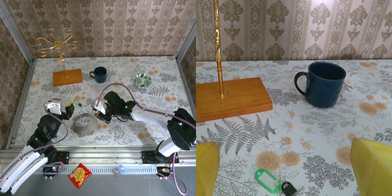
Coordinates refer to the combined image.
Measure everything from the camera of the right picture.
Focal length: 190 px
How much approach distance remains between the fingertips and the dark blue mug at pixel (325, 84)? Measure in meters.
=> Looks like 0.298 meters.
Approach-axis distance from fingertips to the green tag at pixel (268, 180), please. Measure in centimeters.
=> About 12.7 centimeters along the axis.
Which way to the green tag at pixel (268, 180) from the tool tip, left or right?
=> I'm going with left.
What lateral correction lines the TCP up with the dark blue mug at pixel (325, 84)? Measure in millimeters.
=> Close to 94 millimeters right.
